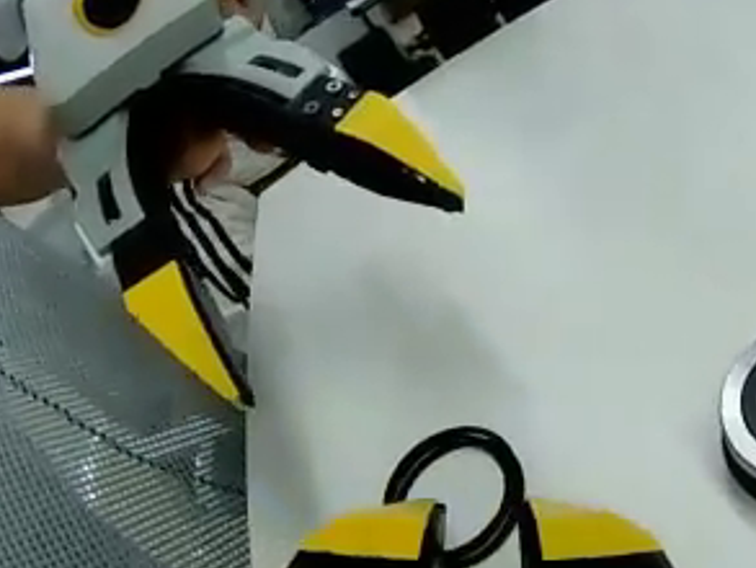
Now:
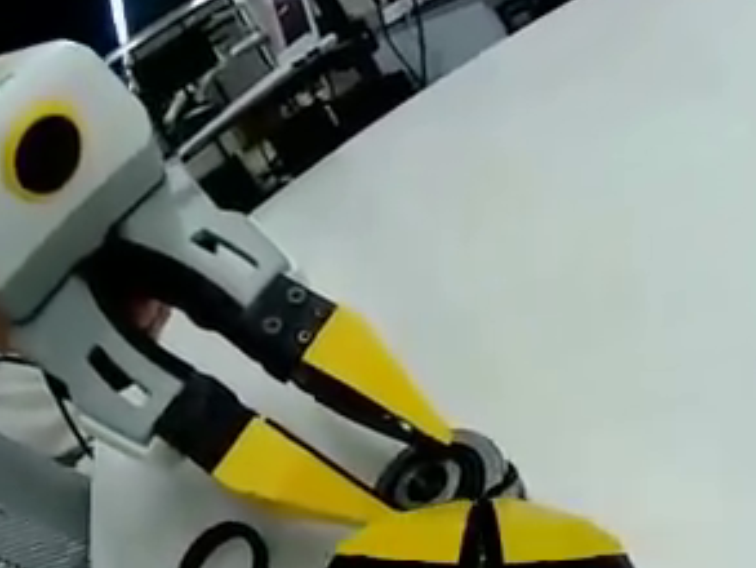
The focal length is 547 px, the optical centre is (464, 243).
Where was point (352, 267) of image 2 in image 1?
[586, 129]
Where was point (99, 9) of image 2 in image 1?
out of view
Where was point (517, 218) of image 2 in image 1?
out of view
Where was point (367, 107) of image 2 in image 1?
out of view
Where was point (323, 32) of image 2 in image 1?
out of view
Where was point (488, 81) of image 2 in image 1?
out of view
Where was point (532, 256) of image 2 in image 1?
out of view
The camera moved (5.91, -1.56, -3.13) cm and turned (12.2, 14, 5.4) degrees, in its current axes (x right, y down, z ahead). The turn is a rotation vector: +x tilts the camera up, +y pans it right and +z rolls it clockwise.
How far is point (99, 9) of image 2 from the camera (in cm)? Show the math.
In image 1: out of view, so can't triangulate
Estimated depth ≈ 344.7 cm
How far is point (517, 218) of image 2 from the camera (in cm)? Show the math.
In image 1: out of view, so can't triangulate
Estimated depth ≈ 28.2 cm
